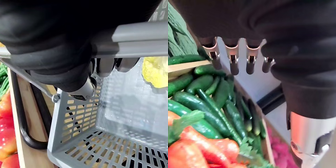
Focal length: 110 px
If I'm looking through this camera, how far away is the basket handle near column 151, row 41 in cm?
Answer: 5.7
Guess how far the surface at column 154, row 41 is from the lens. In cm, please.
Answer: 5.6
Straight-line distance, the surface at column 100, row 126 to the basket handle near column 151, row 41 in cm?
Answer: 32.7
